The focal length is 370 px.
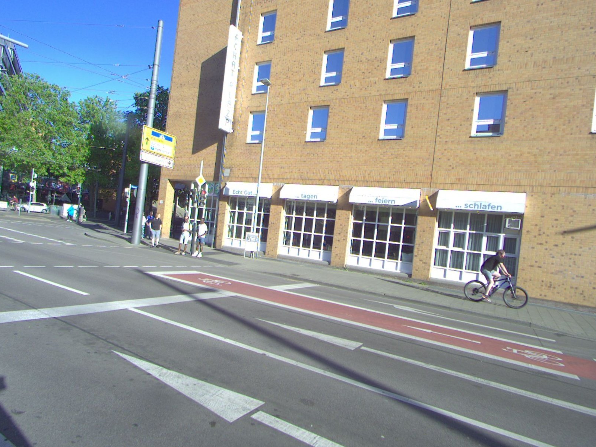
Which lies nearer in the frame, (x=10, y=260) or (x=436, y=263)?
(x=10, y=260)

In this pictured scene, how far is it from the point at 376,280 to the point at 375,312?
261 inches

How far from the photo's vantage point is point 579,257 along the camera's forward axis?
44.9ft

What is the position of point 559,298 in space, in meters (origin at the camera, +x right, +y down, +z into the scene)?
(9.53, 2.65, 13.84)

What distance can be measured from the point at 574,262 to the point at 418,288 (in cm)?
545

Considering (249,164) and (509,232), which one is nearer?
(509,232)

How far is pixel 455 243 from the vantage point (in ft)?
52.5

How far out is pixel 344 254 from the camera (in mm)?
17861

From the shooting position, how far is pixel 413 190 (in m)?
16.5

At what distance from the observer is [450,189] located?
15.9m

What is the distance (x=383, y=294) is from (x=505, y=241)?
250 inches

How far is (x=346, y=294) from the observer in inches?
460

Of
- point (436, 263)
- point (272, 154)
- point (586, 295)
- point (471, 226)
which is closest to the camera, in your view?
point (586, 295)

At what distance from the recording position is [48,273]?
8.16 metres

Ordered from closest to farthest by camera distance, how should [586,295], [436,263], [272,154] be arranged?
[586,295]
[436,263]
[272,154]

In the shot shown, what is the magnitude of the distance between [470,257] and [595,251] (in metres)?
3.99

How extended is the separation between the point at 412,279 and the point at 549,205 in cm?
566

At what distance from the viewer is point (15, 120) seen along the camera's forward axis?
173 feet

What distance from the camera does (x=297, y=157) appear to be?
64.0 ft

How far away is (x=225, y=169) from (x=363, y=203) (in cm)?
891

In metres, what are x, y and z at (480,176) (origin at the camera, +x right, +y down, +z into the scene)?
(7.40, -1.83, 15.39)

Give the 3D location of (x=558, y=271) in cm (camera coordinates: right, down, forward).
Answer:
(954, 170, 1392)

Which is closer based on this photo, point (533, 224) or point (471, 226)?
point (533, 224)
